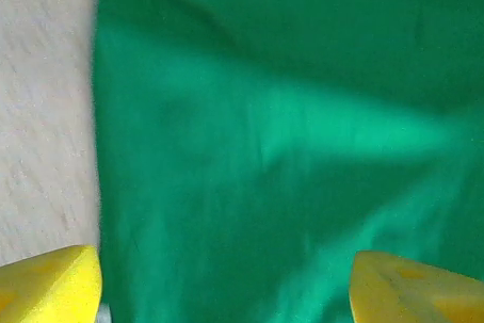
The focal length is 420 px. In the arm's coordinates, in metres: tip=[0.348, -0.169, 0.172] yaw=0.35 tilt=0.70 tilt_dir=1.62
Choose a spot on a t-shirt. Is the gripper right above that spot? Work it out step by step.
T-shirt: at (304, 129)
Spot straight below the gripper: (162, 226)
Offset right in the image ≈ 0.090 m
Offset up in the image ≈ 0.061 m
Image right, in the arm's axes = (cos(yaw), sin(yaw)) = (cos(0.35), sin(0.35)) = (0.939, 0.343)
Image up, in the arm's axes = (-sin(yaw), cos(yaw)) = (-0.343, 0.939)
Move = offset right × image right + offset up × image up = 0.090 × (0.939, 0.343) + 0.061 × (-0.343, 0.939) = (0.064, 0.088) m
New position = tip + move = (0.348, -0.169) + (0.064, 0.088) = (0.412, -0.081) m
Length of the move = √(0.064² + 0.088²) = 0.109 m
Lined up (within 0.02 m)? 0.109 ≥ 0.02, so no
